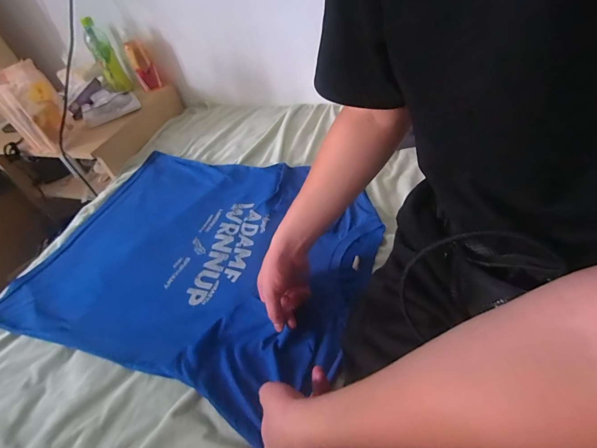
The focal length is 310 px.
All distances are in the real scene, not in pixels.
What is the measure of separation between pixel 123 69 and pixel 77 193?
1.504 ft

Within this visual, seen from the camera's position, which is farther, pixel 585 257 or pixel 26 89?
pixel 26 89

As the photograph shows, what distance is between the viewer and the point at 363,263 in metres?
0.58

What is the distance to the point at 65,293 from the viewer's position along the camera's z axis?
61.2 centimetres

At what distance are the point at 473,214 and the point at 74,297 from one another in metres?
0.68

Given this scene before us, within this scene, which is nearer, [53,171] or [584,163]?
[584,163]

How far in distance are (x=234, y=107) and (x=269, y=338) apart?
87.4cm

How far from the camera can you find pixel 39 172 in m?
1.17

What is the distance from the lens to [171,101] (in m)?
1.09

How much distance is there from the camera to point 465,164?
0.26 m

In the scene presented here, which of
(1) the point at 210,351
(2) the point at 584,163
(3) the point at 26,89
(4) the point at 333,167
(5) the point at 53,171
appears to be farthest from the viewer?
(5) the point at 53,171

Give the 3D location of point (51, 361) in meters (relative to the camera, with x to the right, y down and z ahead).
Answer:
(-0.409, 0.228, 0.538)

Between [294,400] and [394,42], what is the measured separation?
33.0 cm

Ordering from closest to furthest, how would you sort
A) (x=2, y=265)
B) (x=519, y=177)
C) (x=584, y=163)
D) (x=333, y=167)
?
(x=584, y=163) → (x=519, y=177) → (x=333, y=167) → (x=2, y=265)

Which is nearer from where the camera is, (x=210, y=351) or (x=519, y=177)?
(x=519, y=177)

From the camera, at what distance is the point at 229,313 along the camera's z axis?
540mm

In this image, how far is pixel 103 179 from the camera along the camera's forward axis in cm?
108.2

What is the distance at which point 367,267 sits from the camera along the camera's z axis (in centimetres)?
57.5

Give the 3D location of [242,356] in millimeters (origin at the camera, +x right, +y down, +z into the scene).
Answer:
(-87, 205, 494)

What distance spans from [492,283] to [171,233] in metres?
0.63

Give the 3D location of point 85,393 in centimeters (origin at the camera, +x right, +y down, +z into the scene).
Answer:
(-32.2, 25.6, 49.0)

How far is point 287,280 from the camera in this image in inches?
19.23

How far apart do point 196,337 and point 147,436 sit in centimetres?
13.6
